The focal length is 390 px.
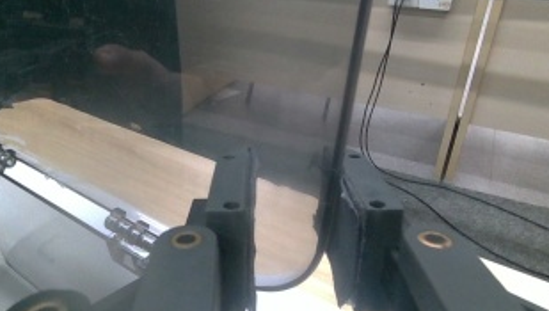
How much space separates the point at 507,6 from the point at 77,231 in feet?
3.925

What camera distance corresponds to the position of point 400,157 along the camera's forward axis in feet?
5.056

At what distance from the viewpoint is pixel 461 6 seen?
107.3 centimetres

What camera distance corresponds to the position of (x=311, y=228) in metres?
0.100

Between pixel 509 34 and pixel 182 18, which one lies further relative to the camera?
pixel 509 34

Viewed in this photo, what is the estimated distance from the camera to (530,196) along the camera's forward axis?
133.8 centimetres

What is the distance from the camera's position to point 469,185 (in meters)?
1.388

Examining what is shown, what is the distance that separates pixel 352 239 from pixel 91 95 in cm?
13.0

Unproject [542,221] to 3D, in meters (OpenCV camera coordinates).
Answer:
(0.836, 0.205, 1.242)

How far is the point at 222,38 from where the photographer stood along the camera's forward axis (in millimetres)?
97

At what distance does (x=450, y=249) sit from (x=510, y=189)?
152.0cm

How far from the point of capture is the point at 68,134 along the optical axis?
0.569 feet

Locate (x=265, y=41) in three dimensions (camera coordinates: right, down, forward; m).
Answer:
(-0.002, -0.027, 0.091)

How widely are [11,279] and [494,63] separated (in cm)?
123.4

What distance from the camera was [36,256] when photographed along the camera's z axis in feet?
0.645

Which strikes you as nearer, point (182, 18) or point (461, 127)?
point (182, 18)

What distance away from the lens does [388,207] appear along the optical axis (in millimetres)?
75

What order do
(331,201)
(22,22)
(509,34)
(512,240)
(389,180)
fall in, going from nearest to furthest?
(331,201) → (22,22) → (509,34) → (512,240) → (389,180)

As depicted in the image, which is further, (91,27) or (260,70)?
(91,27)

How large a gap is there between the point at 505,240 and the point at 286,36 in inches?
51.83

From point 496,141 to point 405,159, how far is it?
0.381 meters

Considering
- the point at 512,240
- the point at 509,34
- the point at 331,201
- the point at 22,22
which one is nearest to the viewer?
the point at 331,201

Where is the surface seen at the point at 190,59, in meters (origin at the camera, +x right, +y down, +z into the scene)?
(-0.024, -0.028, 0.110)
